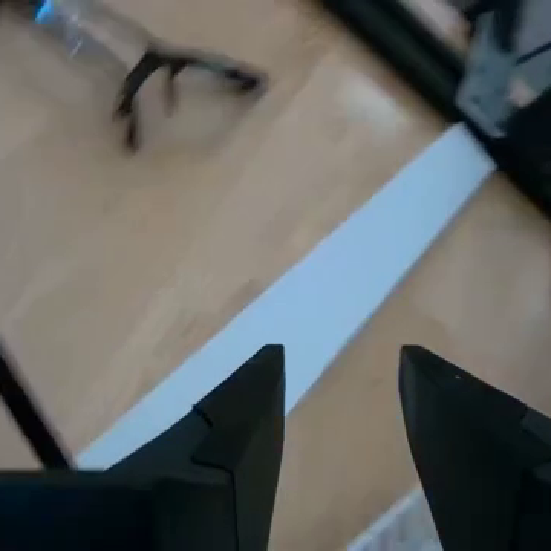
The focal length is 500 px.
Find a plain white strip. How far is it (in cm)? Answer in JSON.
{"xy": [317, 305], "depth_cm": 27.2}
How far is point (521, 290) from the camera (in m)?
0.39
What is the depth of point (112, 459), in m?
0.19
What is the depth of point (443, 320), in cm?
32.9
